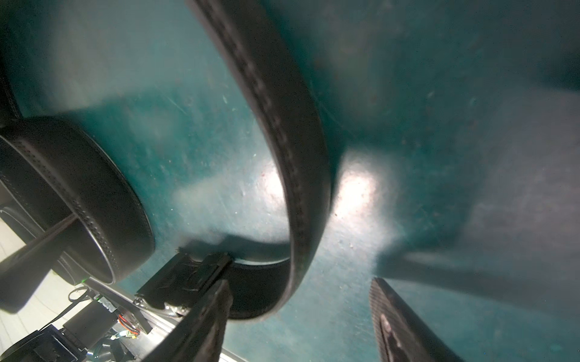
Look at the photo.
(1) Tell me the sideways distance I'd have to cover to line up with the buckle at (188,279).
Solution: Roughly 79 millimetres to the left.
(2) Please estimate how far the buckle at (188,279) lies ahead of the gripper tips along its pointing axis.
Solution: About 40 millimetres, forward only.
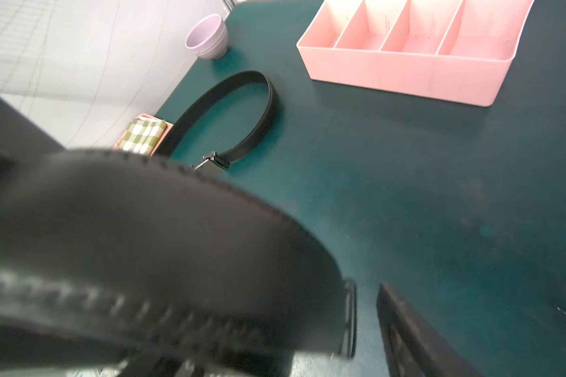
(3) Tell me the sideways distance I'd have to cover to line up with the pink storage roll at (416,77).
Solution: Roughly 176 millimetres to the right.
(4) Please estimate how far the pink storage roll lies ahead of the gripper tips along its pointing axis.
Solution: About 279 millimetres, forward only.
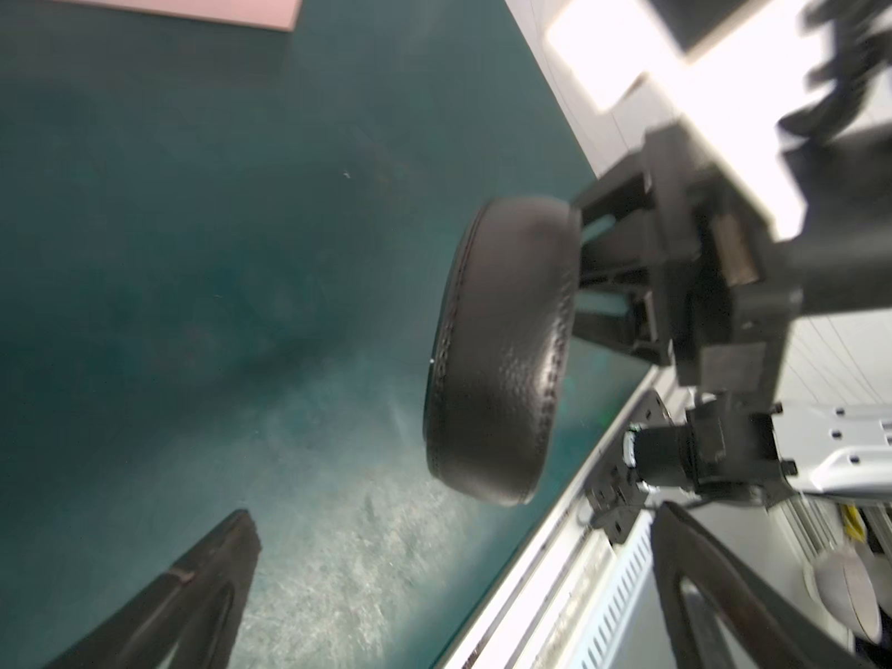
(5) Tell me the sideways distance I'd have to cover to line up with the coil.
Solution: Roughly 17 millimetres to the right.
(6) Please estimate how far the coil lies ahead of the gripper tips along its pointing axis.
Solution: About 32 millimetres, forward only.
